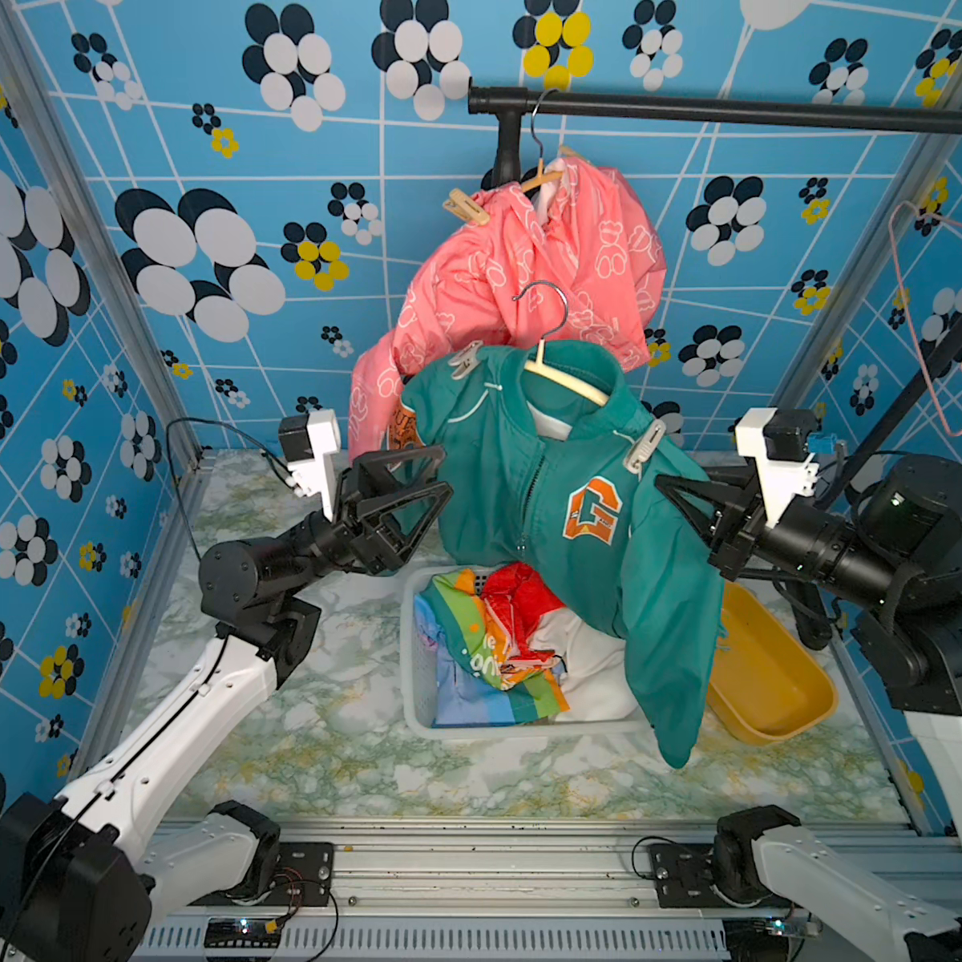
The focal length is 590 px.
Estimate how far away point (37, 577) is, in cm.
80.4
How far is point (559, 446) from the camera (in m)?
0.617
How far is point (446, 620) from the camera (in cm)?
86.4
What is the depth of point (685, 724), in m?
0.653
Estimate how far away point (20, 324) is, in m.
0.774
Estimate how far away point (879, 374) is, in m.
0.926
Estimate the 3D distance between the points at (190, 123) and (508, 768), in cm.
99.4
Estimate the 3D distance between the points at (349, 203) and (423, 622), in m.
0.642
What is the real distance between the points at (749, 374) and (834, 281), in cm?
19.7
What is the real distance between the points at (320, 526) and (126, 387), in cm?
70.0
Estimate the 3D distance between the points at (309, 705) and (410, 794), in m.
0.203
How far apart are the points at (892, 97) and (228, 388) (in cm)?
111.6
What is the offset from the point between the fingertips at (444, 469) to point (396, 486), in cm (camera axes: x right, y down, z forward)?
-4.6, 1.3, 4.9
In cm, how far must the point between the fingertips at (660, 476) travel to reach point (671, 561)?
8.9
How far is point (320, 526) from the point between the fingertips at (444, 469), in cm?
12.4
